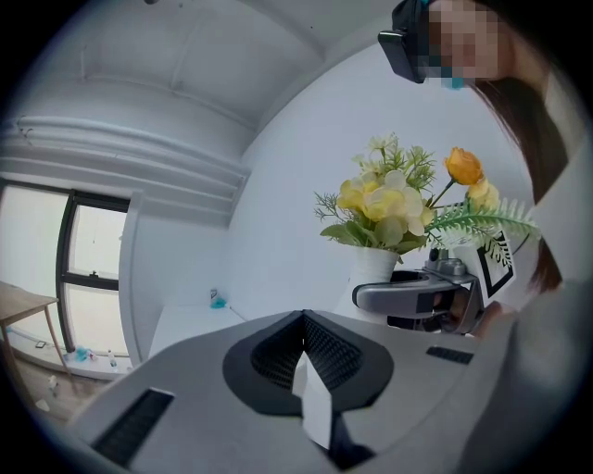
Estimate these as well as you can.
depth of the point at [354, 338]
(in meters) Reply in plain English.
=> The z-distance from the camera to the point at [354, 338] is 0.062 m.
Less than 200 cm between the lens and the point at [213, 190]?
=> Yes
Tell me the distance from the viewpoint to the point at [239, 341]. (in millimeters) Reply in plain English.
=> The camera sees the point at [239, 341] at a depth of 62 mm.
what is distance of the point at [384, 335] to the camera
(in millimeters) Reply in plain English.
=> From the viewpoint of this photo, the point at [384, 335] is 63 mm away.
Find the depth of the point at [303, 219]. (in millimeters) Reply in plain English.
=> Measured from the camera, the point at [303, 219] is 656 mm away.
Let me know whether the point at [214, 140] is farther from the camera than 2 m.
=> No
